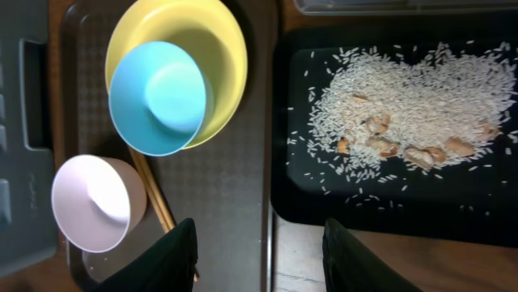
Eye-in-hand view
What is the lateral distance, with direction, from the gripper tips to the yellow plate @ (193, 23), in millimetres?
75mm left, approximately.
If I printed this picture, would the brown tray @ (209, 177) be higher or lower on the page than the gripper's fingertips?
The brown tray @ (209, 177) is higher in the picture.
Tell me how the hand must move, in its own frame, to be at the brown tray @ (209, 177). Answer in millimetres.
Go 59mm left, 97mm down and 202mm forward.
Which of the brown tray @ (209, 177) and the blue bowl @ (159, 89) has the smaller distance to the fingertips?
Looks like the brown tray.
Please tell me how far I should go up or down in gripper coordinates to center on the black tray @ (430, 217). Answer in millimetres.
Shift 100mm down.
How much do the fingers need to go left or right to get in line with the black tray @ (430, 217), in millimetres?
That's 170mm right.
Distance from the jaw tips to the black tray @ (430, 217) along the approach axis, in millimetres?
Estimated 132mm.
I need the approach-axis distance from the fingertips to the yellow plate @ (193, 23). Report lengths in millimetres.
Roughly 261mm ahead of the tips.
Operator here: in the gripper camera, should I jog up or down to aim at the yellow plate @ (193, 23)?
That's a move up.
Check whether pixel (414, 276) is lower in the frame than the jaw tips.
Yes.
